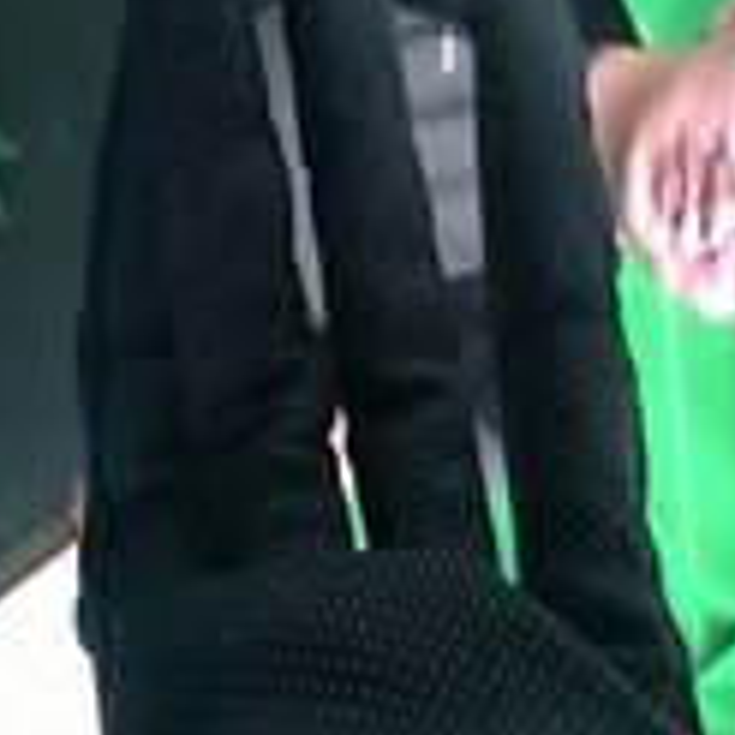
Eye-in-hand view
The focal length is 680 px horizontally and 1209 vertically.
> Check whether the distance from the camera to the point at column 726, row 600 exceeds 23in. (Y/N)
Y
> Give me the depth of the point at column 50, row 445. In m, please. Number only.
0.254
